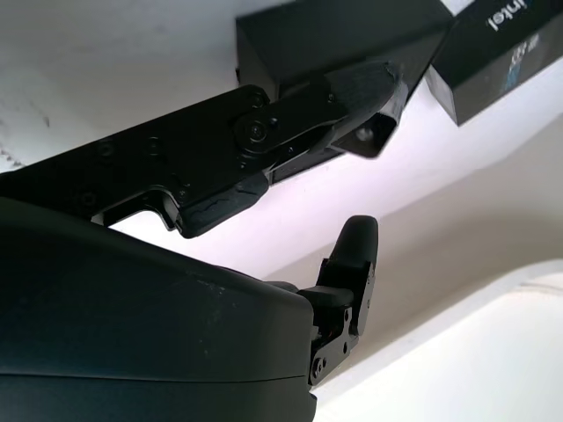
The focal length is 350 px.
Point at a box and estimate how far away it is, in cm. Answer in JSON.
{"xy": [297, 40], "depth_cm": 14.0}
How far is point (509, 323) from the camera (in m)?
1.000
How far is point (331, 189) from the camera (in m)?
0.410
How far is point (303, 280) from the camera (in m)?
0.906
